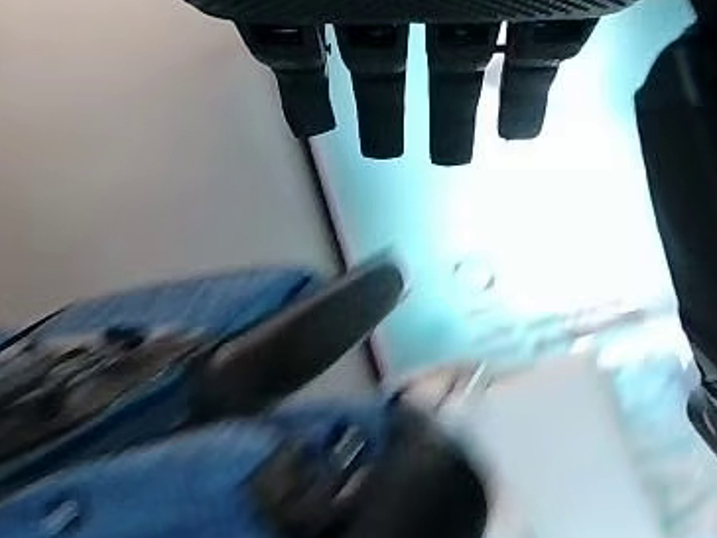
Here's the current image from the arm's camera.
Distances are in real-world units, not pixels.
How far is the spot at pixel (461, 489) from the spot at pixel (666, 154)? Roughly is fine. Tell me briefly.
10 cm
The spot at pixel (461, 489) — depth? Roughly is fine. Tell me briefly.
Maybe 13 cm.
I'm wondering how far the spot at pixel (582, 14) is from the spot at pixel (452, 456). Roughly is fine. Tell me briefly.
Looks like 10 cm.
Now determine: the spot at pixel (582, 14) or the spot at pixel (369, 517), which is farther from the camera? Answer in a sentence.
My answer is the spot at pixel (369, 517).
I need to know if the spot at pixel (708, 229) is closer than 8.6 cm to the camera. (Y/N)
Y.
Not the pixel distance, the real one: how far is the spot at pixel (428, 477) from the spot at pixel (708, 229)? Roughly is fine. Tell me briefly.
Straight line: 9 cm.
